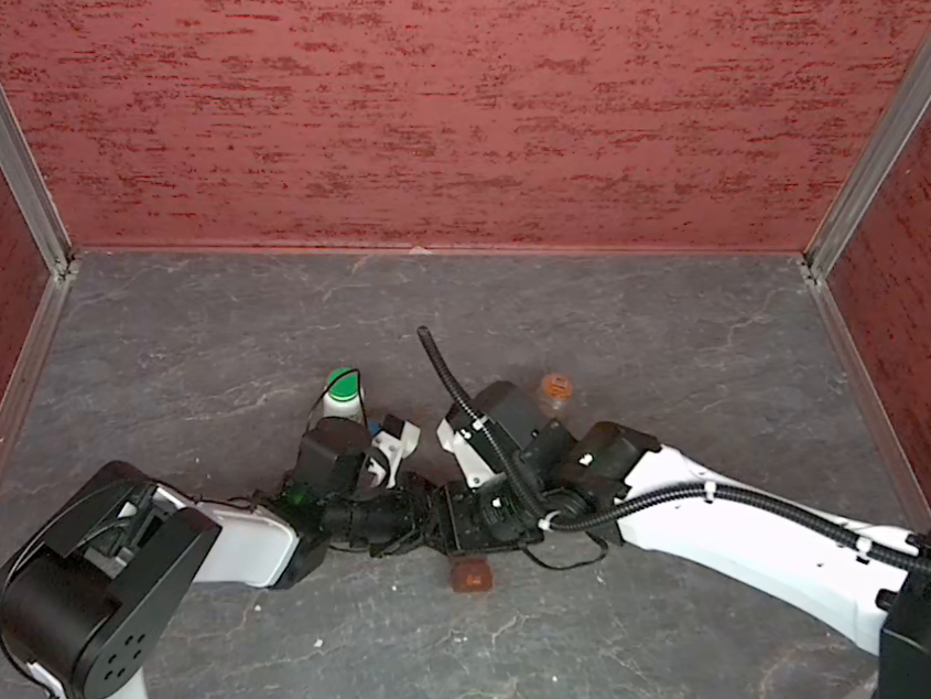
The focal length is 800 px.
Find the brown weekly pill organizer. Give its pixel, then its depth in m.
(473, 574), 0.865 m
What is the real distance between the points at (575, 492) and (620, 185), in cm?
68.4
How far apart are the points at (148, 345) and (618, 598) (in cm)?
70.7
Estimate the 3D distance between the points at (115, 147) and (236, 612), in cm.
65.6
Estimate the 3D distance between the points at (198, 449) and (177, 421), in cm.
5.8
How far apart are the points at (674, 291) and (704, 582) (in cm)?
45.0
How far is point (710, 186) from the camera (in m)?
1.170
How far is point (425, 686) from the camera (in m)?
0.842
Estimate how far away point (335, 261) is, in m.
1.241
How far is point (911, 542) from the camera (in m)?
0.469
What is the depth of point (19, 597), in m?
0.493
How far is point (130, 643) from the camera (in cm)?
49.2
